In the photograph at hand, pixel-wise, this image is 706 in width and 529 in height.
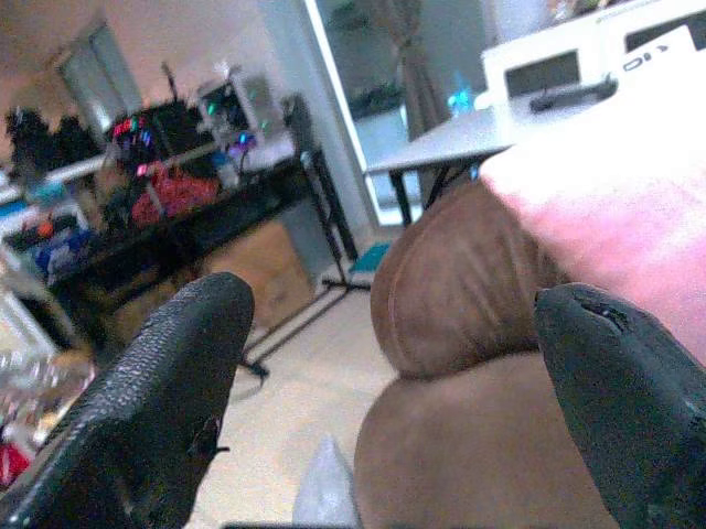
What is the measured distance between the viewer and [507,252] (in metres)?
0.824

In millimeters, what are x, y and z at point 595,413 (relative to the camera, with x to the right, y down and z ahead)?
(42, 26, 78)

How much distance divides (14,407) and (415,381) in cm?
136.6

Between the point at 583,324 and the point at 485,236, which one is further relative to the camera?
the point at 485,236

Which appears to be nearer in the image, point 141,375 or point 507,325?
point 141,375

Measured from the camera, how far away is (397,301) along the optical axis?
2.755ft

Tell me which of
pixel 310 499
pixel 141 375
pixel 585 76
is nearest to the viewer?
pixel 141 375

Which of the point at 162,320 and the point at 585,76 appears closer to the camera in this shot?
the point at 162,320

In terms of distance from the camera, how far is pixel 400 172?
1.154 meters

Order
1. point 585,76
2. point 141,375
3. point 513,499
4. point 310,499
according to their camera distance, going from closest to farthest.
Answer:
point 141,375, point 513,499, point 310,499, point 585,76

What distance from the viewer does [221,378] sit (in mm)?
80

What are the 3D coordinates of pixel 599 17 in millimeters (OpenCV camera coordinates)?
(704, -717, 1294)

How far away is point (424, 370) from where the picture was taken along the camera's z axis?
86.2 centimetres

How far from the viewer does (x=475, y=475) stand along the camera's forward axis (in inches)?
24.52

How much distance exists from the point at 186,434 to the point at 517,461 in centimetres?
65.7

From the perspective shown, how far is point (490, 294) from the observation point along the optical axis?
83.8 centimetres

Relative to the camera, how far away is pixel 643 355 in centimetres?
6.9

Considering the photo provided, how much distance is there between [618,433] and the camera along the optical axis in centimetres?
7.2

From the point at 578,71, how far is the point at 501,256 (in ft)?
2.990

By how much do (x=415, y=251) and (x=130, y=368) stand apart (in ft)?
2.636

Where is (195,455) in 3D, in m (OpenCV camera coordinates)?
(-0.026, 0.031, 0.072)
